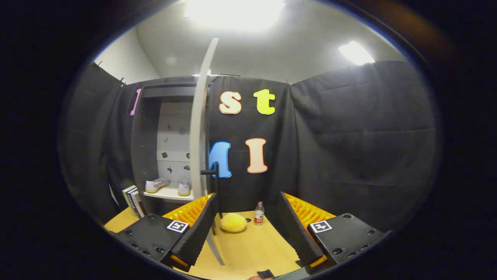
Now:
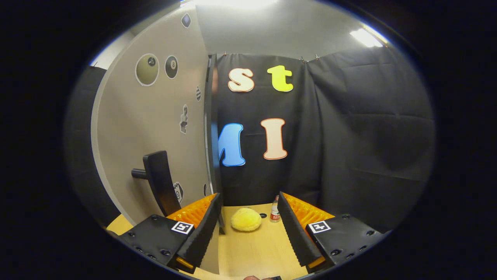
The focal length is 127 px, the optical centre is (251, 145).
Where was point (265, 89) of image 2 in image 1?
[250, 112]
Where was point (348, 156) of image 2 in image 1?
[320, 169]
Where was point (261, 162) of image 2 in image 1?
[245, 175]
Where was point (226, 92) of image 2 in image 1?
[217, 113]
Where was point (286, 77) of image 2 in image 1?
[270, 100]
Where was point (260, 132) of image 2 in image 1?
[244, 150]
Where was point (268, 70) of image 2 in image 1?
[254, 94]
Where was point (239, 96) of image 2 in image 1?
[228, 118]
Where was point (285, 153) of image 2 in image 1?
[265, 167]
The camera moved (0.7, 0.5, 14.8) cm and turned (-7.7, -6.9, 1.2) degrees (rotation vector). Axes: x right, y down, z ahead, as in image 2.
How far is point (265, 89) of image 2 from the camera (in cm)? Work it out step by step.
In image 1: (250, 112)
Lens distortion: too large to triangulate
Estimated depth ≈ 81.5 cm
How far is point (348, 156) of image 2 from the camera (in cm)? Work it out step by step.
In image 1: (320, 169)
Lens distortion: too large to triangulate
Estimated depth ≈ 58.9 cm
